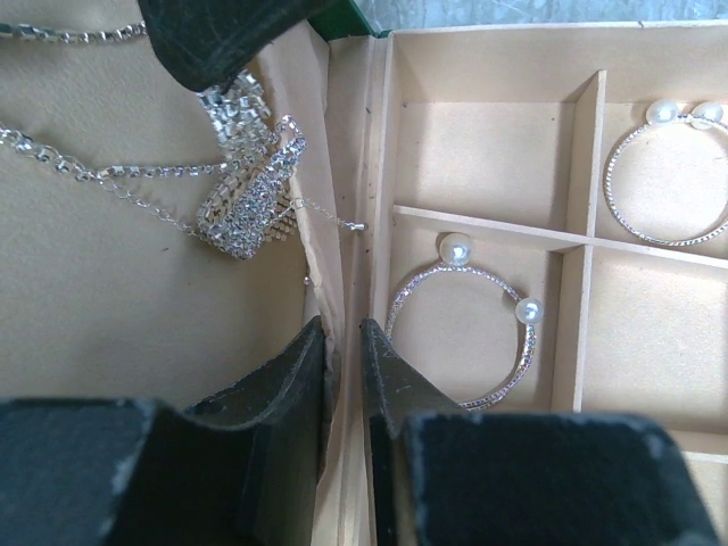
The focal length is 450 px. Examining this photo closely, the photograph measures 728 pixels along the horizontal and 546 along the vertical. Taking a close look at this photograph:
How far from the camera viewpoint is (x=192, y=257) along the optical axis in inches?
4.33

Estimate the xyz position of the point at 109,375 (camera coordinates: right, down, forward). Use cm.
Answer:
(-5.1, 2.0, 8.9)

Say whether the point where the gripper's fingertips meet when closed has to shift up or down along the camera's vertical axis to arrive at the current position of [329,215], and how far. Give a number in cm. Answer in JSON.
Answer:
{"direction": "up", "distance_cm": 3.7}

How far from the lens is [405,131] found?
0.702 ft

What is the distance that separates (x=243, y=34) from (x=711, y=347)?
0.712ft

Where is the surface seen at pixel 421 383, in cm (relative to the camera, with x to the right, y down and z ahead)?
(1.2, 2.2, 9.1)

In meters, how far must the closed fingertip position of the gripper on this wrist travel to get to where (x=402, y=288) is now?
0.07

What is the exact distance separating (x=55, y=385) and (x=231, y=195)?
62 mm

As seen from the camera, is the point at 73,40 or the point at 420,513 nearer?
the point at 420,513

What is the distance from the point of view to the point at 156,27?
0.09m

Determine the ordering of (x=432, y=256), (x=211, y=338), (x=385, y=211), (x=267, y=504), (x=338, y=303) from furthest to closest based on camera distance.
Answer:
(x=432, y=256) > (x=385, y=211) > (x=338, y=303) > (x=211, y=338) > (x=267, y=504)

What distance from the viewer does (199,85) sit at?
9.6cm

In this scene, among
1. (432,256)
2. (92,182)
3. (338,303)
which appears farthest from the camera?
(432,256)

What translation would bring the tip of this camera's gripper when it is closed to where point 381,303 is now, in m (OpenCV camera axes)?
(0.014, -0.007, 0.033)

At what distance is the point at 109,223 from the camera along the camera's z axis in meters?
0.09

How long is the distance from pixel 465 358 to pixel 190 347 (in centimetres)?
13.4

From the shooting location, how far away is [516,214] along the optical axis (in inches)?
8.28

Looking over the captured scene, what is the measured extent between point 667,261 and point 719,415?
0.07m

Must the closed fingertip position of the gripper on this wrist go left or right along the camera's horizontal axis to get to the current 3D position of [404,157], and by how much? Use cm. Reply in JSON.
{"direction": "right", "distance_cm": 2.6}

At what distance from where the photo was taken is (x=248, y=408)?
7.5 cm

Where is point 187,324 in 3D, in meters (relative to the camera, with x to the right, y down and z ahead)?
(-0.043, 0.012, 0.109)

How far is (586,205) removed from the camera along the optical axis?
186mm

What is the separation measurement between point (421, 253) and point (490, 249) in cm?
3.2

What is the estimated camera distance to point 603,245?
0.18 metres

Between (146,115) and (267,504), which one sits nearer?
(267,504)

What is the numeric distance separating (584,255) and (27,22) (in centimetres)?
18.5

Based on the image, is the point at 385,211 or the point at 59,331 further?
the point at 385,211
